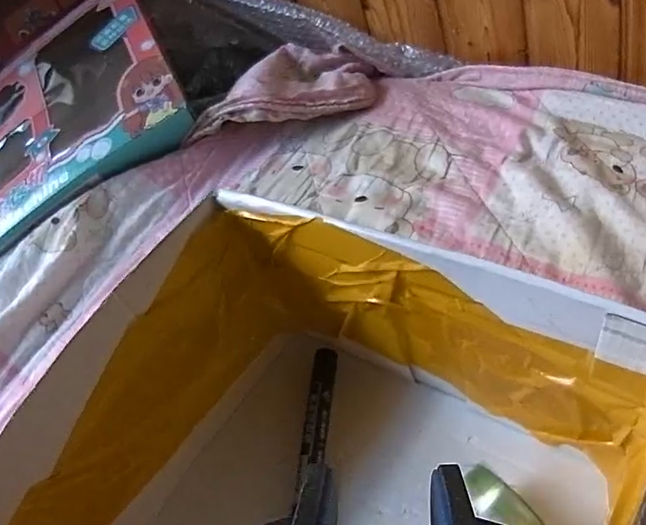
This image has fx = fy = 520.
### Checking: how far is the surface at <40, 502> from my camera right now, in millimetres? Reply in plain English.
Seen from the camera, the surface at <40, 502> lies at a depth of 213 mm.

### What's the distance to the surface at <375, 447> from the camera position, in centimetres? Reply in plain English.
The surface at <375, 447> appears at a camera distance of 26.4 cm.

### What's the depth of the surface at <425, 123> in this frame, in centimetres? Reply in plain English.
From the viewpoint of this photo, the surface at <425, 123> is 46.4 cm away.

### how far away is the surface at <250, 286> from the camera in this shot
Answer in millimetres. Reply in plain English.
Along the camera's viewing axis, the surface at <250, 286> is 292 mm out.

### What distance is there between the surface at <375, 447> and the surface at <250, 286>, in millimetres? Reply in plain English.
The real-world distance between the surface at <375, 447> and the surface at <250, 286> is approximately 113 mm.

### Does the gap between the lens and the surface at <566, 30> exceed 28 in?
no

